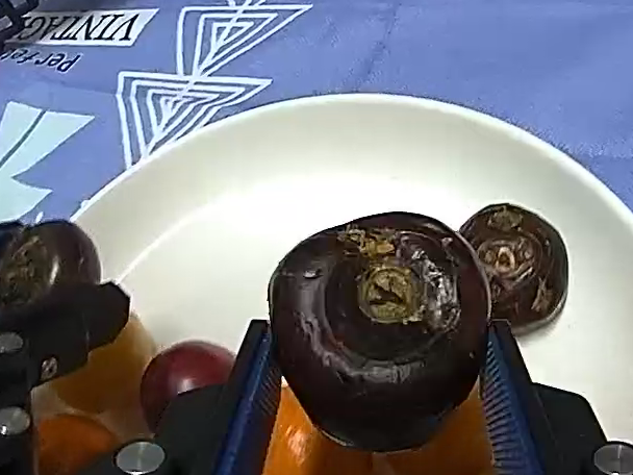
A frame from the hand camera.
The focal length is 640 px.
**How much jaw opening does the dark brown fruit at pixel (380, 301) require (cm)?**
Maybe 3.8 cm.

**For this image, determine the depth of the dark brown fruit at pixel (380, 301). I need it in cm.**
11.1 cm from the camera.

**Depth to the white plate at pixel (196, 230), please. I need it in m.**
It's 0.251 m away.

